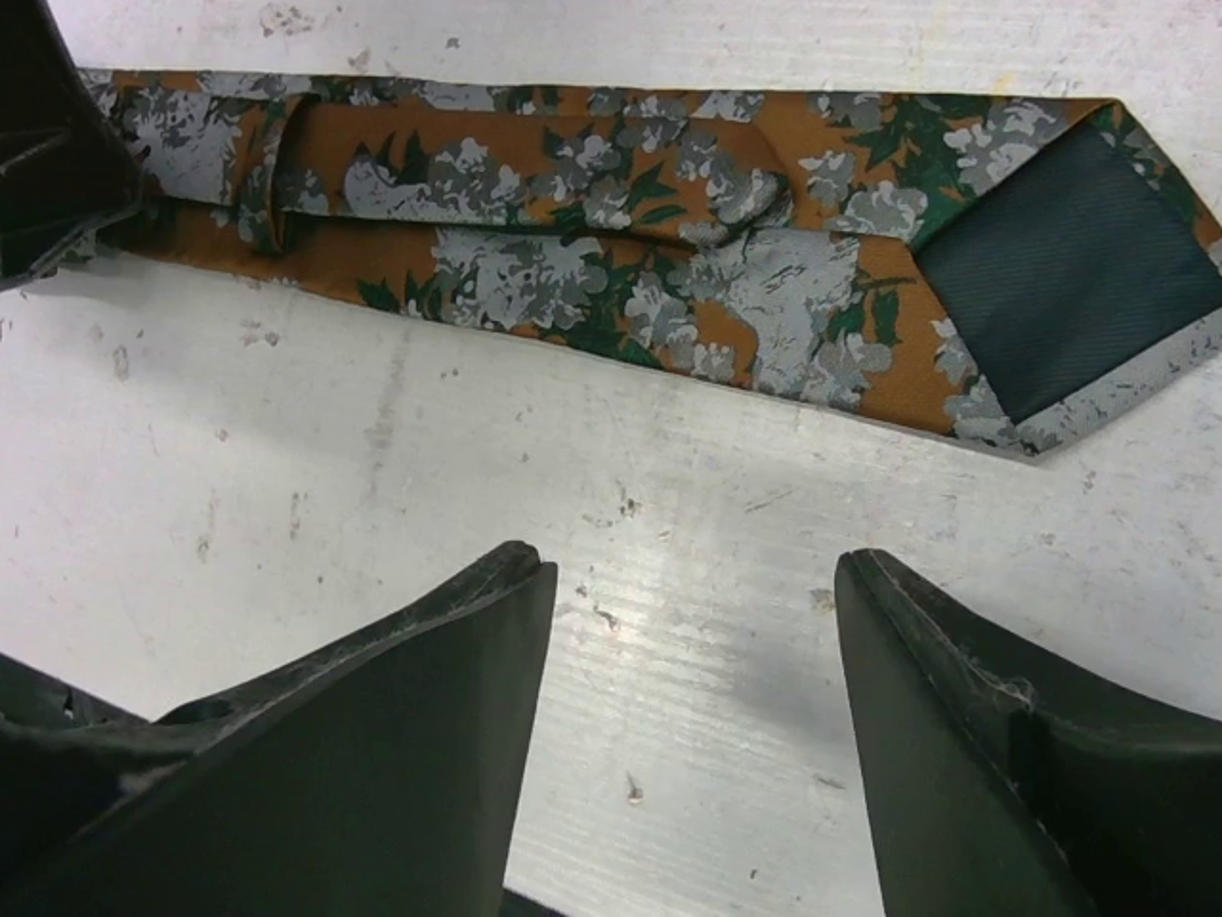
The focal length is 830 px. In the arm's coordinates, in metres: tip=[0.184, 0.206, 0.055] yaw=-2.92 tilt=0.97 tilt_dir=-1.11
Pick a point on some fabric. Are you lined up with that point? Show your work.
Fabric: pixel (946, 266)
Where the gripper would land if lowered straight down: (766, 544)
Gap right in the picture ≈ 0.043 m
Gap up in the picture ≈ 0.064 m
Picture right, in the arm's axes = (cos(yaw), sin(yaw)) = (cos(-2.92), sin(-2.92)) = (-0.976, -0.220)
Picture up, in the arm's axes = (-sin(yaw), cos(yaw)) = (0.220, -0.976)
Move = gap right × picture right + gap up × picture up = 0.043 × (-0.976, -0.220) + 0.064 × (0.220, -0.976) = (-0.028, -0.072) m
Target = tip + move = (0.184, 0.206) + (-0.028, -0.072) = (0.156, 0.134) m
Length of the move = √((-0.028)² + (-0.072)²) = 0.077 m
Lined up (within 0.02 m)? 0.077 ≥ 0.02, so no
